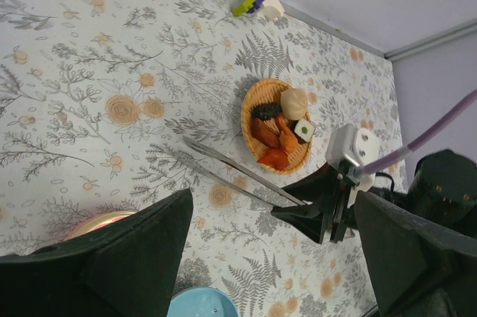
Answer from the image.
Seen from the wrist camera, if a straight sideways move brings the gripper against the sushi roll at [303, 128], which side of the sushi roll, left or right, stays untouched?
=> Right
Going to the sushi roll and then back again, does the gripper move leftward first, in the camera's view?
=> No
